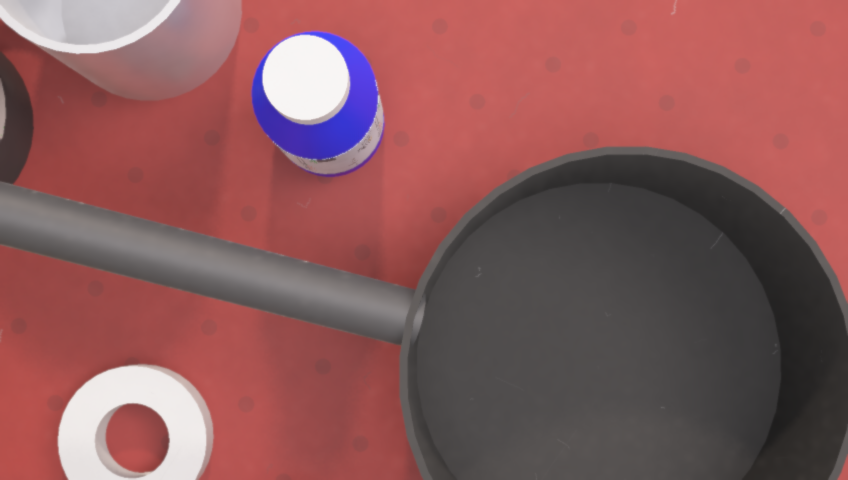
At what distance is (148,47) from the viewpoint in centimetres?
50.0

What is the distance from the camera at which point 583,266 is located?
588 mm

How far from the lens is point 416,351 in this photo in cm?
58.2

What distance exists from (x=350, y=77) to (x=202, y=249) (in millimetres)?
83

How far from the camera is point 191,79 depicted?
579 millimetres

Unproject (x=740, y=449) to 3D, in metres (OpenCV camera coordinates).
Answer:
(0.137, 0.091, 0.583)

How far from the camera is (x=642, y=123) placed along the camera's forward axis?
0.595 meters

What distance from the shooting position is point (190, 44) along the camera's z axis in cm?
53.3

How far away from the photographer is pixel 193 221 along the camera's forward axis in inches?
23.36

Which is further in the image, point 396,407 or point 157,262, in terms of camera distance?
point 396,407

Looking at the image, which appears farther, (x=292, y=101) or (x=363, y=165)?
(x=363, y=165)

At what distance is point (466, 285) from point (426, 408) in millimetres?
56

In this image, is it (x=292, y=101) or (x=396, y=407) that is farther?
(x=396, y=407)

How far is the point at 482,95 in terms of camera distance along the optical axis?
0.595m

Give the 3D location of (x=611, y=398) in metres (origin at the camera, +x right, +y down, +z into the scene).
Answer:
(0.082, 0.069, 0.585)

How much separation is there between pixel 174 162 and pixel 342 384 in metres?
0.123

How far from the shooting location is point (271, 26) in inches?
23.52

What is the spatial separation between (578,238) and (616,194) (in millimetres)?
26

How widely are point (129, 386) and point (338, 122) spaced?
0.525ft

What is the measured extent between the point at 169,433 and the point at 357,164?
0.139 m

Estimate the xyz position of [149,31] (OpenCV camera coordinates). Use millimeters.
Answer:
(-99, -75, 484)
